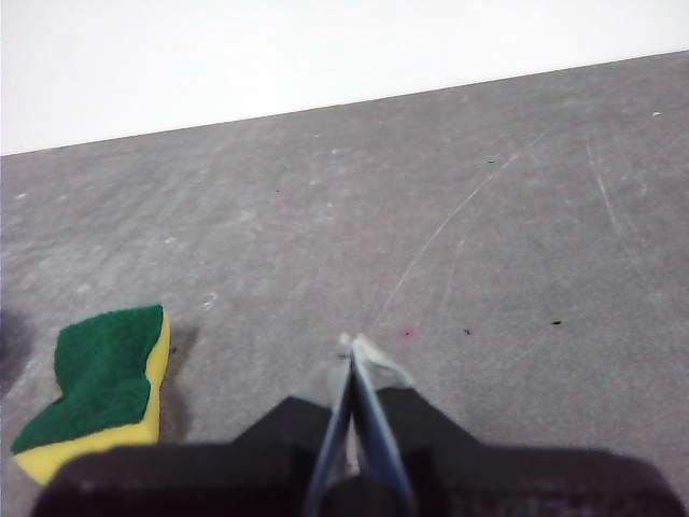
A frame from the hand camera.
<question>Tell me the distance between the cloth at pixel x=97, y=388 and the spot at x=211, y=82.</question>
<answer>The distance of the cloth at pixel x=97, y=388 from the spot at x=211, y=82 is about 610 mm.</answer>
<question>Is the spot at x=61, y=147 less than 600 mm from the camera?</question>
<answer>no</answer>
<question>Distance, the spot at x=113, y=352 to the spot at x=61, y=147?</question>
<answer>The vector from the spot at x=113, y=352 to the spot at x=61, y=147 has a length of 690 mm.</answer>
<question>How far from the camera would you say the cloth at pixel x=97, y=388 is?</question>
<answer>Along the camera's viewing axis, the cloth at pixel x=97, y=388 is 266 mm out.</answer>
